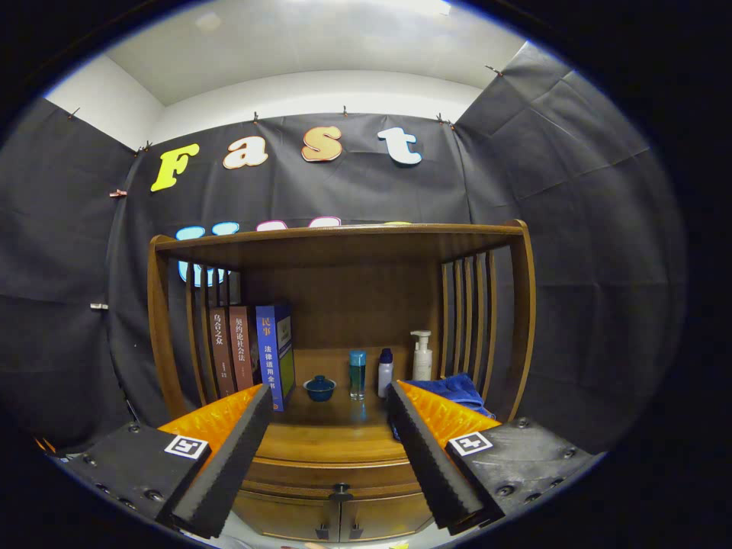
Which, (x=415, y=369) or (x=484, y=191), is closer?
(x=415, y=369)

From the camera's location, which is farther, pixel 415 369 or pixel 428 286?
pixel 428 286

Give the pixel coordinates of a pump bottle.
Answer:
[421,356]

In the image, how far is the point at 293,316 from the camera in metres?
0.629

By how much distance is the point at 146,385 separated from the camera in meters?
0.723

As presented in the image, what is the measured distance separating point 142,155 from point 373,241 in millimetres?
1627

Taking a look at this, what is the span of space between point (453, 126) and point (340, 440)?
1.690m

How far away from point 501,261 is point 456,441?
1019mm

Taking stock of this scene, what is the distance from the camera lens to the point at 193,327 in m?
0.354

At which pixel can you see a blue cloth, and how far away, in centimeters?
(457, 390), 41.6 centimeters

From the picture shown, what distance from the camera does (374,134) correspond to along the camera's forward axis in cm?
108.4

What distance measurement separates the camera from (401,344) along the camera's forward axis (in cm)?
64.4

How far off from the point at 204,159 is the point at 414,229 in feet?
3.979

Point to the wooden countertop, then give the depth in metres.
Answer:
(331,438), 0.343 metres

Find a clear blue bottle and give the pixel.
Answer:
[357,374]

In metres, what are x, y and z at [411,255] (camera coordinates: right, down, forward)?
(0.096, -0.045, 0.521)

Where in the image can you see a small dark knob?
(339, 493)

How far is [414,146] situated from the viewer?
3.611 ft

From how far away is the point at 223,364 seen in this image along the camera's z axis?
0.409 metres

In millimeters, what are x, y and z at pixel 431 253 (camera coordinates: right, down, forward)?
(135, -50, 500)

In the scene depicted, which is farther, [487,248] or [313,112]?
[313,112]

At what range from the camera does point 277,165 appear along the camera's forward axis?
98.2cm

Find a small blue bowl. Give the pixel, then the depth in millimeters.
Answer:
(319,387), 497 millimeters
